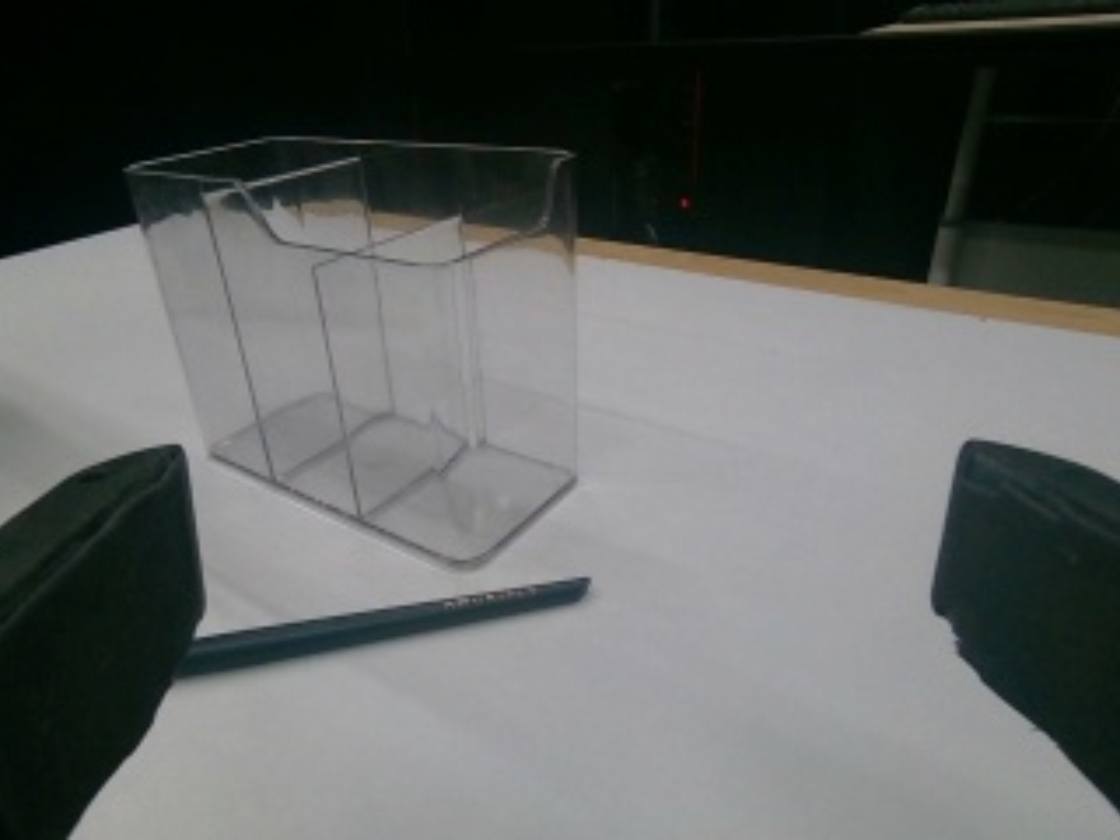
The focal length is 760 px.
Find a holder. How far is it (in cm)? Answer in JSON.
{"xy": [362, 351], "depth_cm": 19.4}
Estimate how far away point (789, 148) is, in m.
1.65
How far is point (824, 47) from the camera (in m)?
0.99
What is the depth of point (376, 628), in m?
0.19
